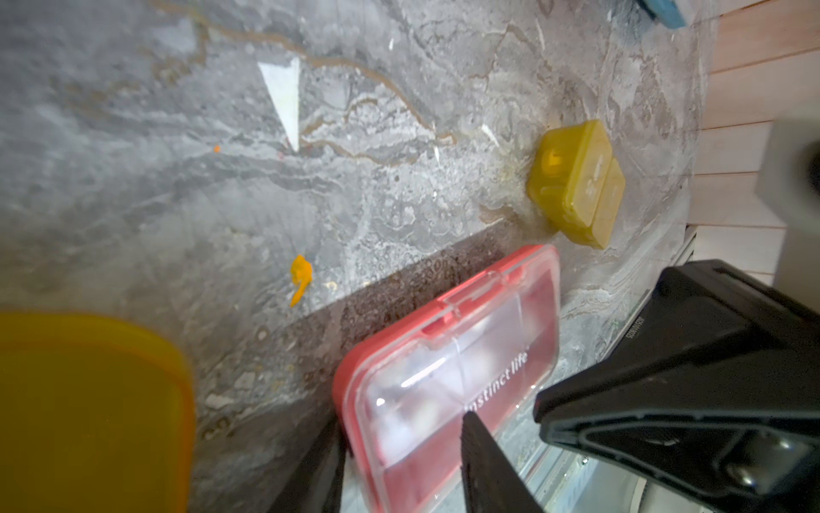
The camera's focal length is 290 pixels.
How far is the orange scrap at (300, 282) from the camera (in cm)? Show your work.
True size: about 1.1 cm
Edge pixels: (300, 298), (301, 255)
Size in pixels = sqrt((301 - 300)^2 + (298 - 255)^2) = 43 px
Distance from the camera = focal length * true size / size in pixels = 290 * 1.1 / 43 = 7.4 cm
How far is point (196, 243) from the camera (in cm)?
6.5
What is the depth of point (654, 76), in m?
0.235
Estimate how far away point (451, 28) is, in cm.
9.9
